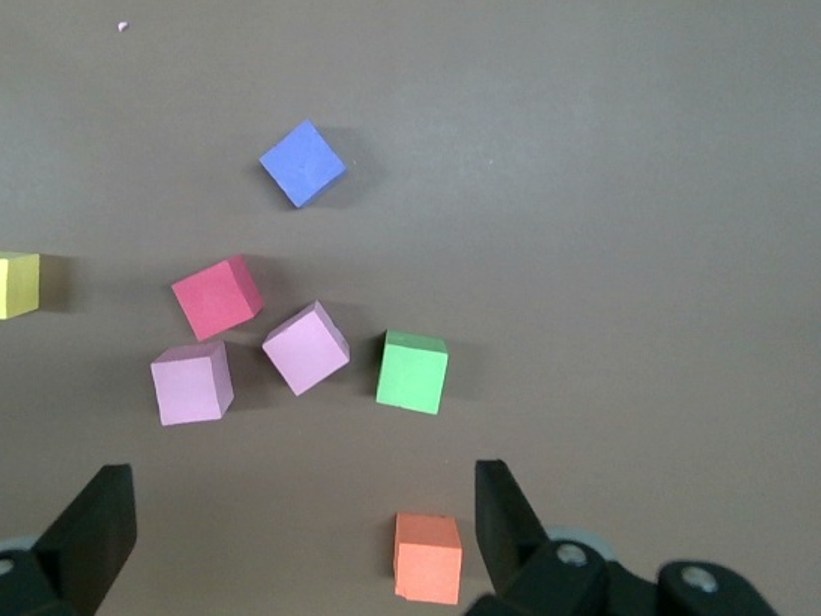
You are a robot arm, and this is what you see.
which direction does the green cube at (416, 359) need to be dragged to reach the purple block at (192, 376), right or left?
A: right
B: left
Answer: B
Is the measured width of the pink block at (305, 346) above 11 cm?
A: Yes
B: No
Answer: B
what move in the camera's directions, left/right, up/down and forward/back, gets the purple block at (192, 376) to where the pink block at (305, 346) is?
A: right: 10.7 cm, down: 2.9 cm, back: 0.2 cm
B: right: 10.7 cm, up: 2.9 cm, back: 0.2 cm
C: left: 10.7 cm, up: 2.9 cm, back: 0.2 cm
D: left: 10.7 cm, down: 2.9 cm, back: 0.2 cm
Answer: B
